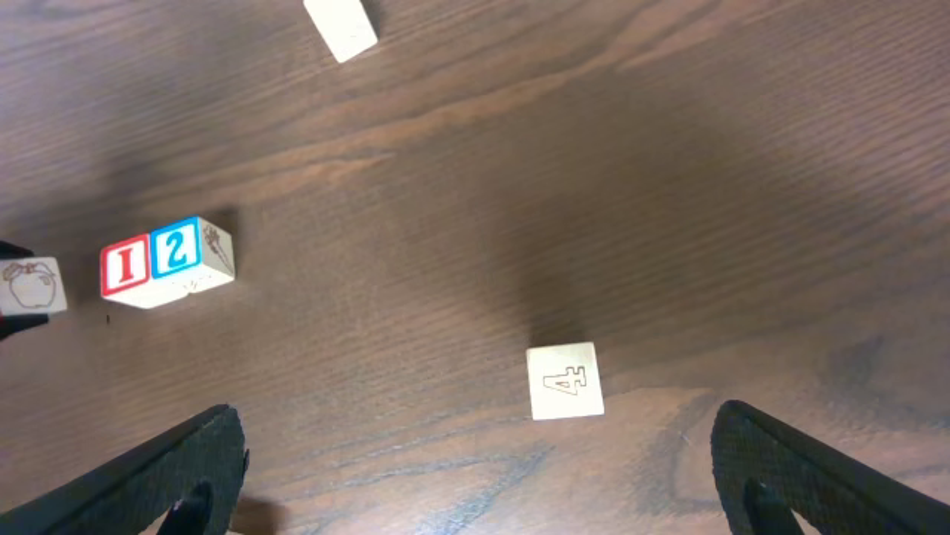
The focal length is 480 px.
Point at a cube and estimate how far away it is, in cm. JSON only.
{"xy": [129, 287], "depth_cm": 25.4}
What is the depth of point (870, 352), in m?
0.215
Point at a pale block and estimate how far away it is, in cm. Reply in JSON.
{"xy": [193, 259], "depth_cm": 25.2}
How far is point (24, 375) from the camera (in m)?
0.284
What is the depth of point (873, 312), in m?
0.220
